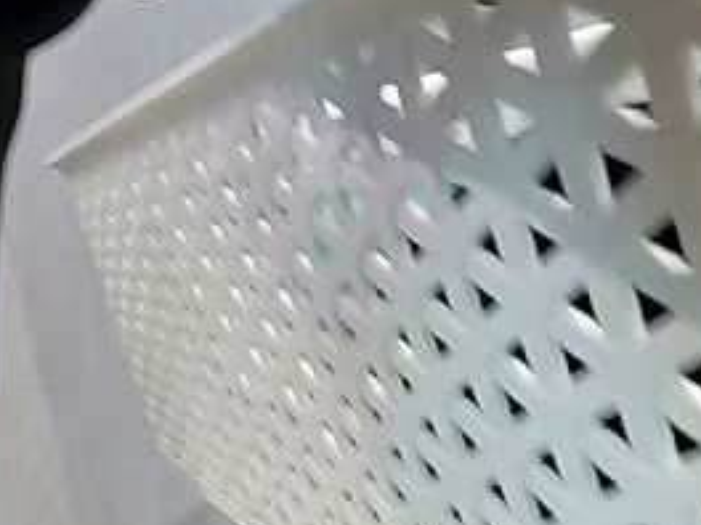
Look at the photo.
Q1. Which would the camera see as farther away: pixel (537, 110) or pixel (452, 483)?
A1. Pixel (452, 483)

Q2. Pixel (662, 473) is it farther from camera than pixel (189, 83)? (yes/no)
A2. No

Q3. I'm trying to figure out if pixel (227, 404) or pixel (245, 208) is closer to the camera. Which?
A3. Pixel (245, 208)

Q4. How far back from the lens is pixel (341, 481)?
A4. Approx. 8.1 inches

